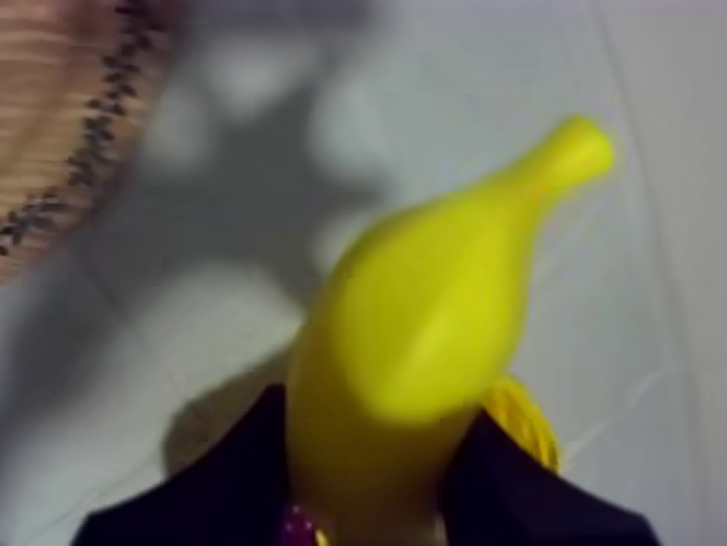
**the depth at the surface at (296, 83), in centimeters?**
29.2 cm

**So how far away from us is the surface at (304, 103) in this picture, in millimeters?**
296 mm

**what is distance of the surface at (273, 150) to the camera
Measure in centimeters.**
29.6 cm

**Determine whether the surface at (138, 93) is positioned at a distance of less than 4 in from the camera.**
no

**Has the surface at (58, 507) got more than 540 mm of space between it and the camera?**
no

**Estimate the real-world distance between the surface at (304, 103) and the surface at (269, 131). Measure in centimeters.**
2.4 cm

